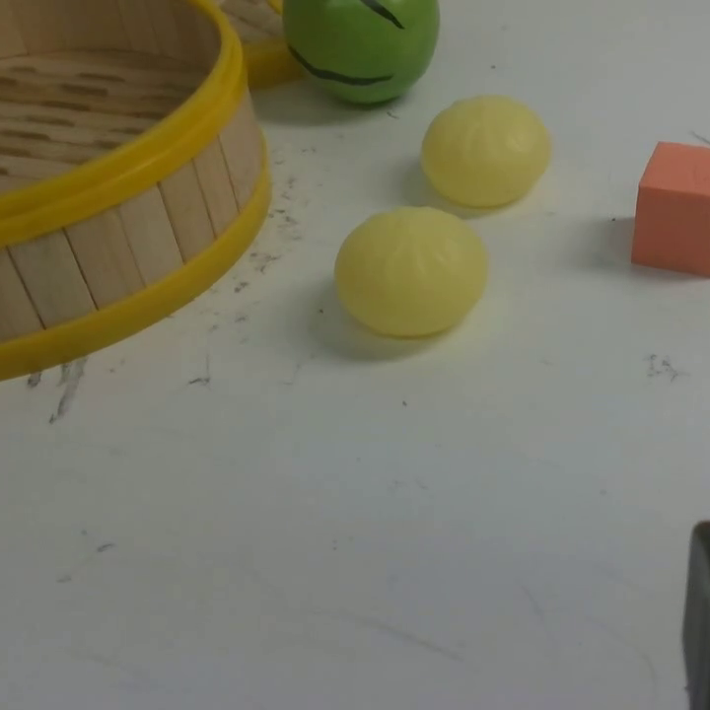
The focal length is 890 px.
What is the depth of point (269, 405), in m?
0.302
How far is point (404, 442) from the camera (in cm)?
28.7
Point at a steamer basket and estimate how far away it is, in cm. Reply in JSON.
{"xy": [65, 257], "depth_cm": 30.0}
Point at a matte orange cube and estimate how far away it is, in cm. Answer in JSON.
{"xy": [689, 209], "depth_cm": 32.6}
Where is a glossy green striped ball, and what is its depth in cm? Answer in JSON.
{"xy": [361, 43], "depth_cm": 41.0}
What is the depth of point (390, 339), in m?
0.323
